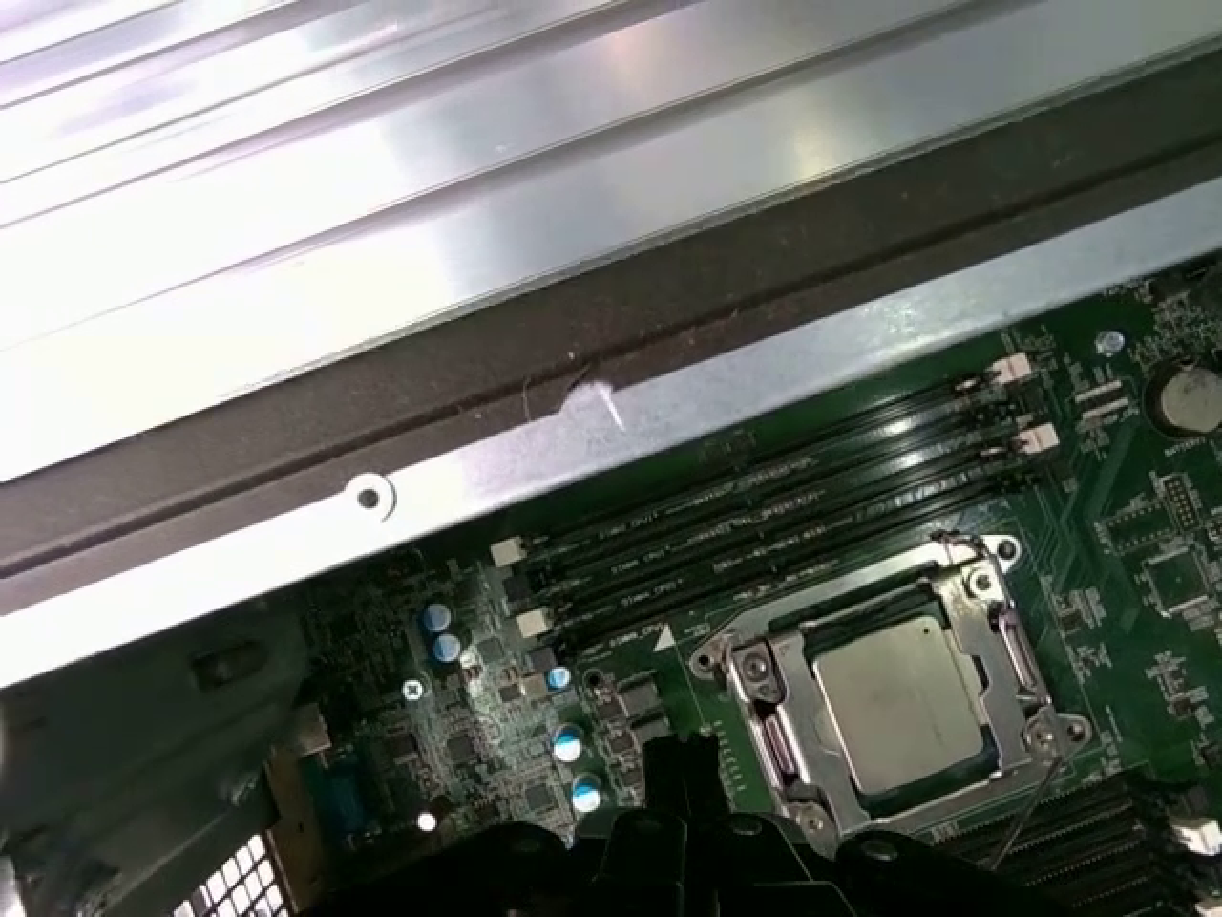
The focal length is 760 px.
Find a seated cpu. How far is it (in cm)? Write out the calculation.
Pixel: (900, 700)
Endpoints: (877, 630), (933, 773)
Apparent span = sqrt((933 - 877)^2 + (773 - 630)^2) = 154 px
Real span: about 4.3 cm
Depth = focal length * real span / apparent span = 760 * 4.3 / 154 = 21.2 cm
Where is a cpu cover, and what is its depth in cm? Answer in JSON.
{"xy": [764, 723], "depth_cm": 21.4}
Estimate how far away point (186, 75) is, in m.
0.253
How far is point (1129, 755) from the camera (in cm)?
21.7
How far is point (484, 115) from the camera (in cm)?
25.3
